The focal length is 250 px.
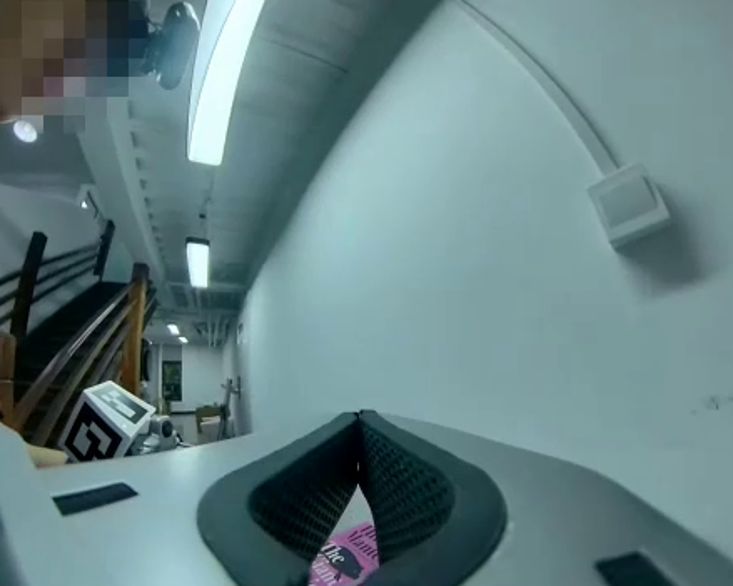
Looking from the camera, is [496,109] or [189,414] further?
[189,414]

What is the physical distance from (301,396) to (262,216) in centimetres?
170.5

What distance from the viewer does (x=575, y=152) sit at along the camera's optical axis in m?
0.305

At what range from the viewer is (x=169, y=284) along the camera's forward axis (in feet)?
9.467

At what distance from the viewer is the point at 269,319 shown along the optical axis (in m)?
1.857

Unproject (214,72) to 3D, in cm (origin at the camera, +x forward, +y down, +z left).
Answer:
(66.9, -82.2, 55.8)

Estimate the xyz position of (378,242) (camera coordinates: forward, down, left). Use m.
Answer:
(0.741, -0.148, -0.035)

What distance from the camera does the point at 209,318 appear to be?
11.609 ft

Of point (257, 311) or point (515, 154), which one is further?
point (257, 311)

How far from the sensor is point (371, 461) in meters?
0.094

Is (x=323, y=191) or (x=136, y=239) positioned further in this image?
(x=136, y=239)

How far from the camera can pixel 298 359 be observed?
4.098ft

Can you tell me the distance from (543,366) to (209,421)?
501.2 centimetres

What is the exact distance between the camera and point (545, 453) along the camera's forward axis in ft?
1.037

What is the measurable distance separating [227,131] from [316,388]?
123.0cm

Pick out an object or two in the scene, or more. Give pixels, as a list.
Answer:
- pink book [344,560]

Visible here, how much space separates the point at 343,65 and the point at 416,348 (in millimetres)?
1379

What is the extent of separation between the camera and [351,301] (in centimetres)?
84.7
